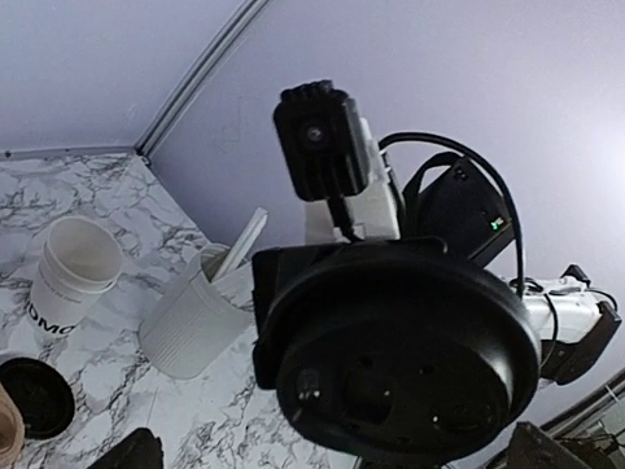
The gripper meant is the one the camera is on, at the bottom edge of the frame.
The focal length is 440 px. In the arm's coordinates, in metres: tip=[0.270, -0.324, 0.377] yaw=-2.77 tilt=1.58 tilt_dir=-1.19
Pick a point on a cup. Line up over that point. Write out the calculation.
Cup: pixel (71, 242)
Spot straight below the gripper: below the picture
Gap right in the picture ≈ -0.141 m
Gap up in the picture ≈ 0.307 m
Picture right, in the arm's axes = (cos(yaw), sin(yaw)) = (cos(-2.77), sin(-2.77)) = (-0.932, -0.363)
Picture up, in the arm's axes = (-sin(yaw), cos(yaw)) = (0.363, -0.932)
Move = gap right * picture right + gap up * picture up = -0.141 * (-0.932, -0.363) + 0.307 * (0.363, -0.932) = (0.243, -0.235) m
New position = tip + move = (0.270, -0.324) + (0.243, -0.235) = (0.513, -0.559) m
Length of the move = sqrt(0.243^2 + (-0.235)^2) = 0.338 m
Lined up to begin with (within 0.02 m)? 0.338 >= 0.02, so no
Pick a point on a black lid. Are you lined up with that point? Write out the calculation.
Black lid: pixel (34, 385)
Spot straight below the gripper: below the picture
Gap right in the picture ≈ -0.088 m
Gap up in the picture ≈ 0.198 m
Picture right, in the arm's axes = (cos(yaw), sin(yaw)) = (cos(-2.77), sin(-2.77)) = (-0.932, -0.363)
Picture up, in the arm's axes = (-sin(yaw), cos(yaw)) = (0.363, -0.932)
Move = gap right * picture right + gap up * picture up = -0.088 * (-0.932, -0.363) + 0.198 * (0.363, -0.932) = (0.154, -0.153) m
New position = tip + move = (0.270, -0.324) + (0.154, -0.153) = (0.424, -0.477) m
Length of the move = sqrt(0.154^2 + (-0.153)^2) = 0.217 m
Lined up (within 0.02 m)? 0.217 >= 0.02, so no
